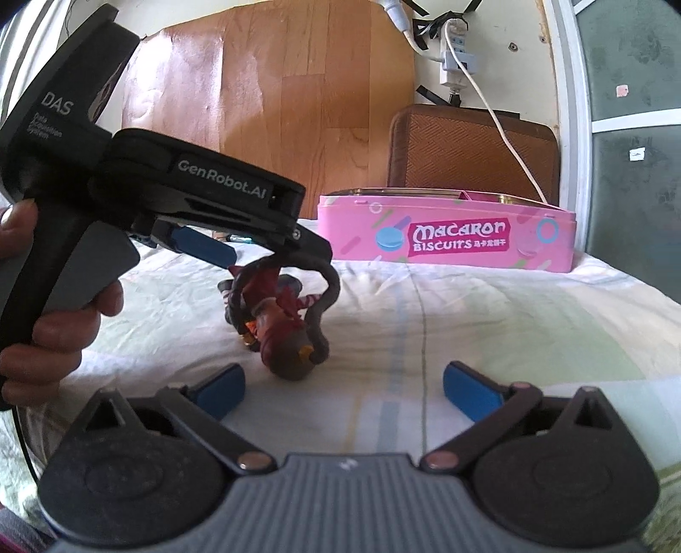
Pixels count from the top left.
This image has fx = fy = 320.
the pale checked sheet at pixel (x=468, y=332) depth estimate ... 17.8 cm
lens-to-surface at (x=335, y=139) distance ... 57.8 cm
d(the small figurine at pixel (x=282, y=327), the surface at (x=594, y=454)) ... 13.0 cm
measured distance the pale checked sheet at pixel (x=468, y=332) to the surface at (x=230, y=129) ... 64.1 cm
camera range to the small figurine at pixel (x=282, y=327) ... 14.4 cm
